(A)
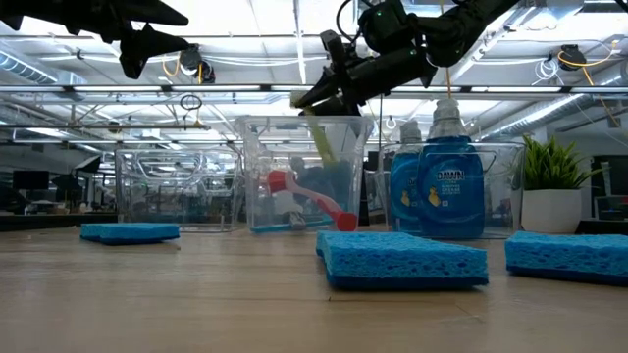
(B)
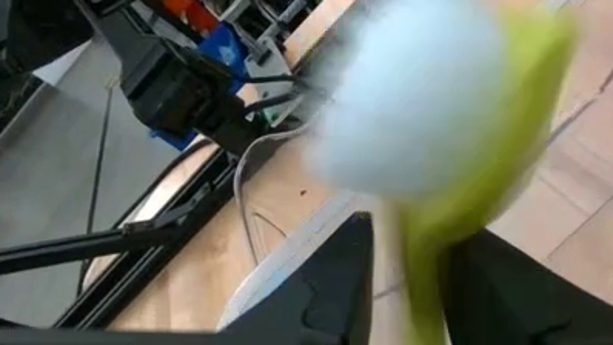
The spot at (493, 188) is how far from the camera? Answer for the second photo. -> 8.1 centimeters.
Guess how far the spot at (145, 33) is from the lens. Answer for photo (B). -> 50.5 centimeters.
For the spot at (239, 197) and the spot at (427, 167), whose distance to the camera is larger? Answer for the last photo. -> The spot at (239, 197).
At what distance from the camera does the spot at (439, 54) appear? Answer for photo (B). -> 7.7 centimeters.
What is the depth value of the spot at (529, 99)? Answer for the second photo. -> 7.8 centimeters.
